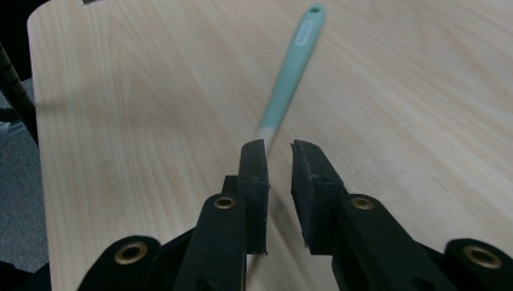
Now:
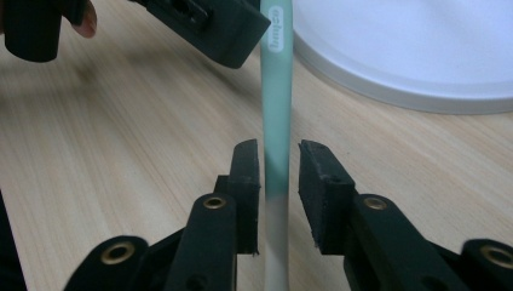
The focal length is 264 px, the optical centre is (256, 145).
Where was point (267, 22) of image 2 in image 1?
moved
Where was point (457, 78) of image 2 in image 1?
out of view
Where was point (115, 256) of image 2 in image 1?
on the gripper
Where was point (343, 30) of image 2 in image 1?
out of view
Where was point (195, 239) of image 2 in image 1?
on the gripper
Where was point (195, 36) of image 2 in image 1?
moved
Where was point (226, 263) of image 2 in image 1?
on the gripper
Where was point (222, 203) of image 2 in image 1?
on the gripper
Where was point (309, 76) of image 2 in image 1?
out of view
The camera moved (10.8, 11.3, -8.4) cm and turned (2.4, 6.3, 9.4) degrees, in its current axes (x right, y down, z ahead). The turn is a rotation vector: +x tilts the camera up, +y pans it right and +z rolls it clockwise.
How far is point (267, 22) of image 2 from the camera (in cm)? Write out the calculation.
Same point in image 1: it moved, so can't triangulate
Estimated depth ≈ 8.1 cm
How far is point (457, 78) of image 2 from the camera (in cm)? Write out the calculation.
Same point in image 1: out of view, so can't triangulate
Estimated depth ≈ 14.1 cm
